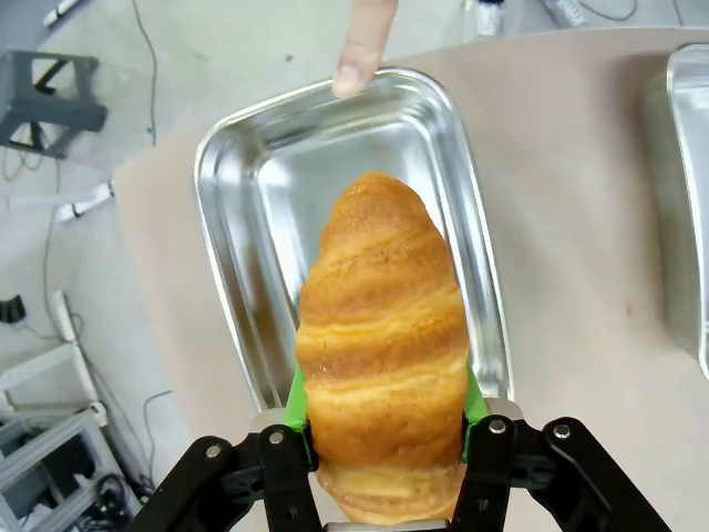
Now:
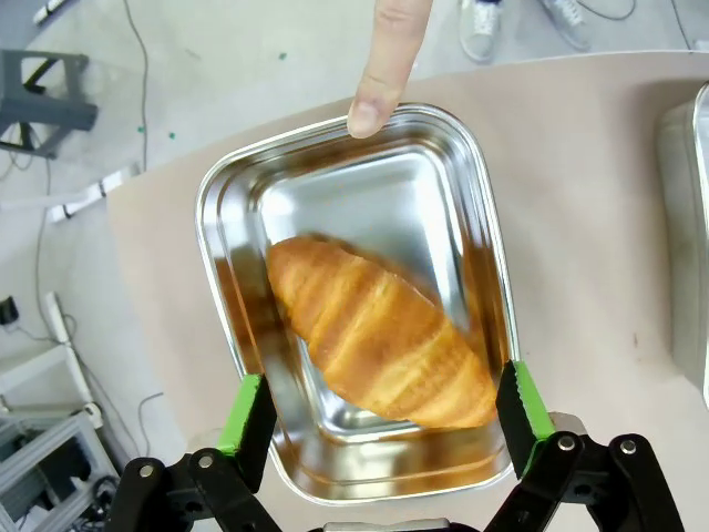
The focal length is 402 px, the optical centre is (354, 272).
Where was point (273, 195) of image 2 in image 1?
[268, 164]
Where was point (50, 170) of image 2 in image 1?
[59, 170]
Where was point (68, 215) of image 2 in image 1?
[76, 214]
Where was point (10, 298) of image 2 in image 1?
[18, 297]
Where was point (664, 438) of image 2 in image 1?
[663, 416]
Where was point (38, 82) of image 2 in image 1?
[48, 83]
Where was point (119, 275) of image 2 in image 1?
[126, 274]
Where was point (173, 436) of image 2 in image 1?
[179, 434]
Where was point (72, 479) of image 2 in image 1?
[76, 476]
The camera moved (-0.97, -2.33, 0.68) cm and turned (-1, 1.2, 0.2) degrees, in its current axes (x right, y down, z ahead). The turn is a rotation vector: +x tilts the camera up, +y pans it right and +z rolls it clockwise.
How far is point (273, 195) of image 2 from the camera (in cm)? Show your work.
Match in image 1: (268, 164)
Lens distortion: small
Corrected for the turn = (268, 164) rotated by (1, -1.2, -0.2) degrees = (258, 156)
Disparity in y = 156 - 195 = -39 px
Pixels from centre = 156 - 272 = -116 px
Depth = (focal length × move down - pixels from centre × move ahead) / disparity = (402 × (-2.33) - (-116) × 0.68) / (-39) = (-936.66 - (-78.88)) / (-39) = -857.78 / (-39) = 22.0 cm
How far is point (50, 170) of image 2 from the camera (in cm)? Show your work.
Match in image 1: (59, 170)
Lens distortion: too large to triangulate
Estimated depth ≈ 125.5 cm
